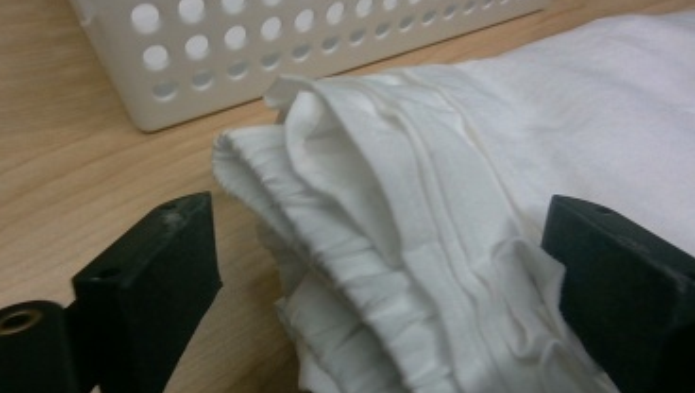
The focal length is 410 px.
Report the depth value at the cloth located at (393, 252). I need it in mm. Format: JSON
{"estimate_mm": 80}
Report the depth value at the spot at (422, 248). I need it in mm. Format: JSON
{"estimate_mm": 81}
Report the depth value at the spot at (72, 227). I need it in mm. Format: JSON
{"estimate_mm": 142}
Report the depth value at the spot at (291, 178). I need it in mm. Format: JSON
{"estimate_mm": 86}
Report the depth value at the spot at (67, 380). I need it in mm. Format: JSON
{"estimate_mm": 48}
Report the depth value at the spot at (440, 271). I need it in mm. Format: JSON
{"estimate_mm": 80}
